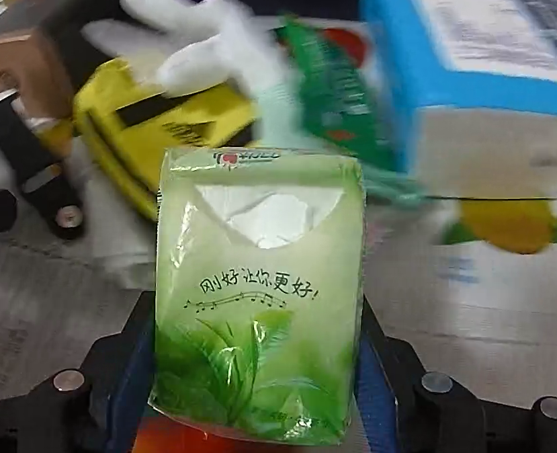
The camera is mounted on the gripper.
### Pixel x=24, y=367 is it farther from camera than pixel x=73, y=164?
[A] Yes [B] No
[B]

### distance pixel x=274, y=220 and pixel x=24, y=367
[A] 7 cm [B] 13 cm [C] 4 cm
[B]

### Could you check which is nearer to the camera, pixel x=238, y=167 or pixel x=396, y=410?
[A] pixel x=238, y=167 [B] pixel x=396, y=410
[B]

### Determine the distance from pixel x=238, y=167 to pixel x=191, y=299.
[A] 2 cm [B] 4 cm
[B]

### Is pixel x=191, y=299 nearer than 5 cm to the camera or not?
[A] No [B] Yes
[A]

